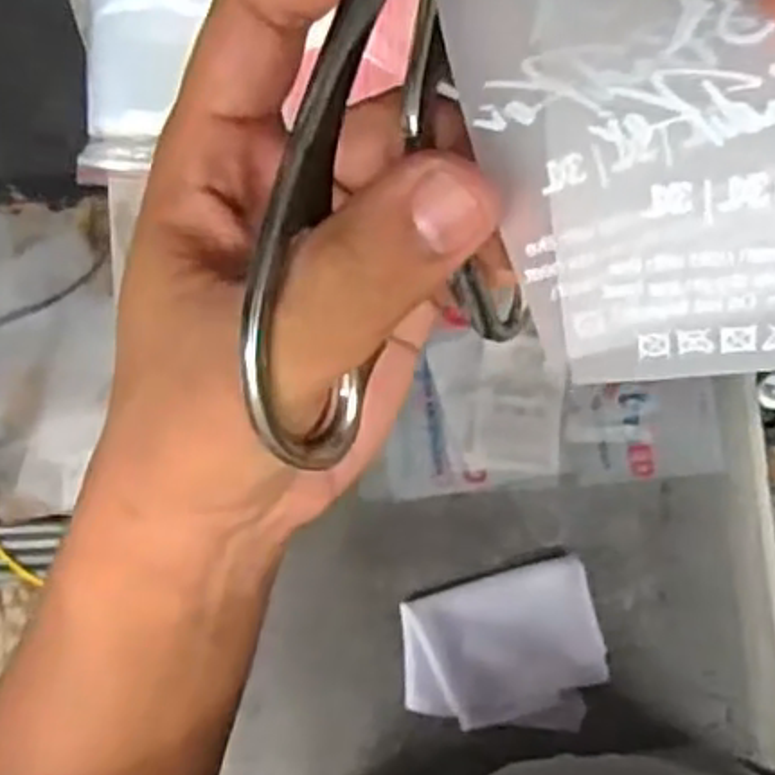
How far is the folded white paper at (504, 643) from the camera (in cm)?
62.9
